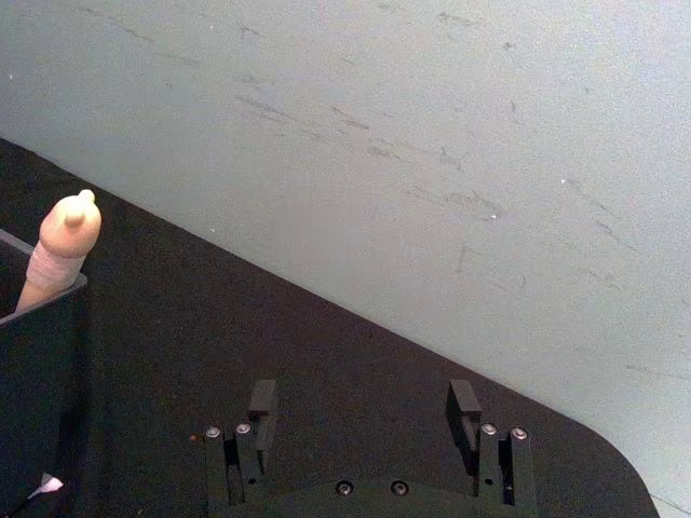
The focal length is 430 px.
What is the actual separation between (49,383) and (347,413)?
210 millimetres

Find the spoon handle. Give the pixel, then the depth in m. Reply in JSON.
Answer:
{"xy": [64, 243], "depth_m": 0.144}

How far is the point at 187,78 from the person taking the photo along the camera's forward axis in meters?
0.42

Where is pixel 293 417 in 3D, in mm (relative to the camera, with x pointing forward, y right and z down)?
(311, -37, 116)

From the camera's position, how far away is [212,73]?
41.3 cm

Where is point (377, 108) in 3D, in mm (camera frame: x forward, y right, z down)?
(380, 31, -135)

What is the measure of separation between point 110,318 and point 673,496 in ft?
1.84

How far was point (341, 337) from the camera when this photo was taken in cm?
40.2

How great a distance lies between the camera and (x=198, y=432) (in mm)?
278

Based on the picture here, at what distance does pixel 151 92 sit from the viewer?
1.436 ft

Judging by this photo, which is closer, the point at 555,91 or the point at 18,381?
the point at 18,381

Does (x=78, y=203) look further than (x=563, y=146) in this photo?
No

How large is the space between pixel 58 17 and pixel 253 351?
0.41 m

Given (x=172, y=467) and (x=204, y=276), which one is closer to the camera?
(x=172, y=467)

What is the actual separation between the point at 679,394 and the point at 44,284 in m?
0.49

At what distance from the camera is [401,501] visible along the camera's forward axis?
106 mm

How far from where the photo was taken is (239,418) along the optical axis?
29.5 centimetres

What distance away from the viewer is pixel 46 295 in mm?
154
